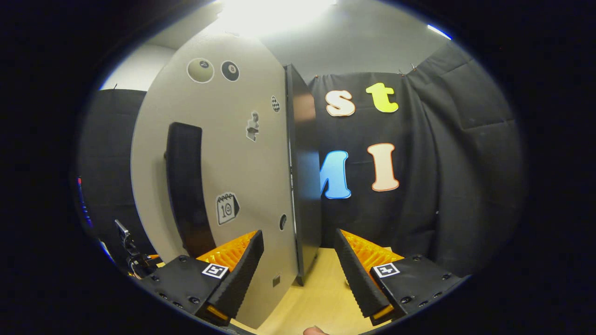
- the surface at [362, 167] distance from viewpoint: 77.3cm
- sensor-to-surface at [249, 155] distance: 22.9cm
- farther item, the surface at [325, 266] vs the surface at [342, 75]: the surface at [342, 75]
